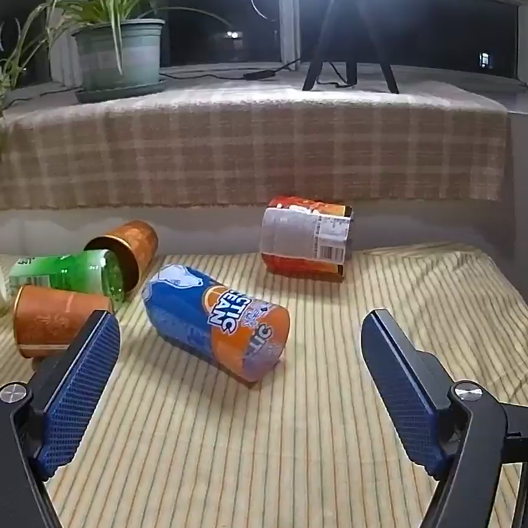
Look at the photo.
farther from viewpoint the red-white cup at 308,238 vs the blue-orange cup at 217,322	red-white cup
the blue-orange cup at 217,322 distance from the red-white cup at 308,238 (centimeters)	15.2
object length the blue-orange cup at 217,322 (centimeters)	12.9
